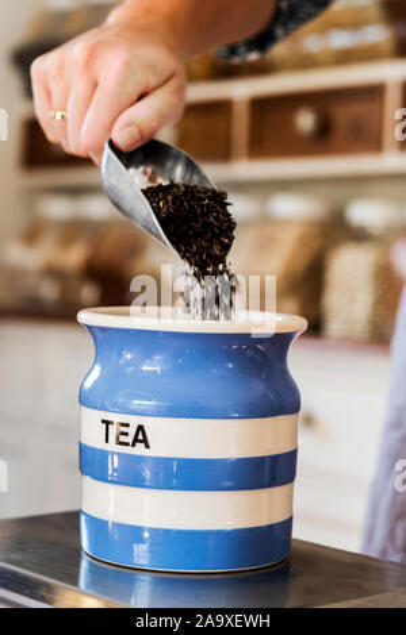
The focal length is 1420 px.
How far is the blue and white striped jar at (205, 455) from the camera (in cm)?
72.9
